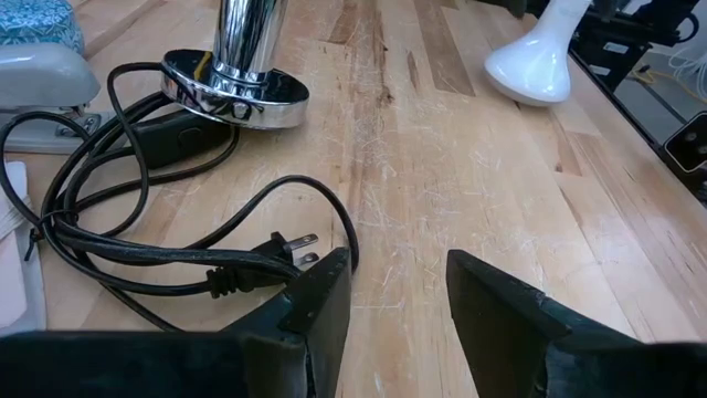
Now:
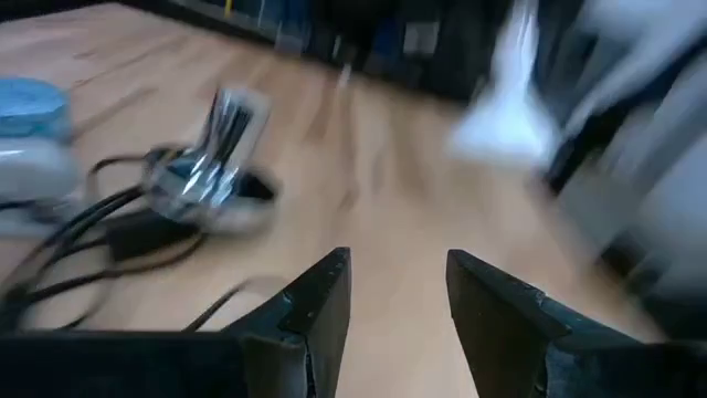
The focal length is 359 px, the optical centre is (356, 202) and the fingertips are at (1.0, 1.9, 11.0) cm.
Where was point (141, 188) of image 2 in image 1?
[165, 94]
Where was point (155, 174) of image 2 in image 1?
[175, 76]
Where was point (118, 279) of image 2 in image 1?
[156, 185]
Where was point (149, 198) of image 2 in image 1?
[175, 103]
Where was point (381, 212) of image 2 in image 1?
[420, 109]
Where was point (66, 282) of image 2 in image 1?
[106, 190]
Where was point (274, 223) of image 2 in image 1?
[308, 122]
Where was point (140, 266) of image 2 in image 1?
[177, 172]
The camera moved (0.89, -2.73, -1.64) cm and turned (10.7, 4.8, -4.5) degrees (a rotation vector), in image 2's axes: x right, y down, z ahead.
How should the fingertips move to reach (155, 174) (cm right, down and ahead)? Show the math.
Same point in image 1: (175, 76)
Lens distortion: small
With the camera's turn undone = (175, 76) rotated by (-10.7, -4.8, 4.5) degrees = (154, 129)
Shift in y = 129 - 174 = -45 px
Pixels from centre = 129 - 202 = -73 px
Depth = (focal length * move down - pixels from centre * move ahead) / shift = (359 * (-2.73) - (-73) * (-1.64)) / (-45) = (-980.07 - 119.72) / (-45) = -1099.79 / (-45) = 24.4 cm
Right of the camera = (x - centre x) * depth / focal length = (155 - 356) * 24.4 / 359 = -13.7 cm
Down from the camera = (y - centre y) * depth / focal length = (174 - 202) * 24.4 / 359 = -1.9 cm
Offset = (right, down, depth) - fingertips = (-13.7, -1.9, 24.4) - (1.0, 1.9, 11.0) = (-14.7, -3.8, 13.4) cm
Between the fingers? no
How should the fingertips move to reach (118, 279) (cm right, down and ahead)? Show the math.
Same point in image 1: (156, 185)
Lens distortion: small
With the camera's turn undone = (156, 185) rotated by (-10.7, -4.8, 4.5) degrees = (113, 235)
Shift in y = 235 - 279 = -44 px
Pixels from centre = 235 - 202 = 33 px
Depth = (focal length * move down - pixels from centre * move ahead) / shift = (359 * (-2.73) - 33 * (-1.64)) / (-44) = (-980.07 - (-54.12)) / (-44) = -925.95 / (-44) = 21.0 cm
Right of the camera: about -14.1 cm
Down from the camera: about 4.5 cm
Offset = (right, down, depth) - fingertips = (-14.1, 4.5, 21.0) - (1.0, 1.9, 11.0) = (-15.1, 2.6, 10.0) cm
Between the fingers? no
